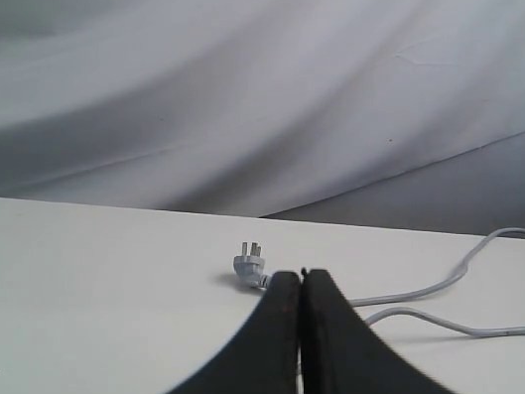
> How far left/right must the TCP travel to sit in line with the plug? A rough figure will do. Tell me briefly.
5cm to the left, more or less.
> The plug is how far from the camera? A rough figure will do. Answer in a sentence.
The plug sits about 53cm away.
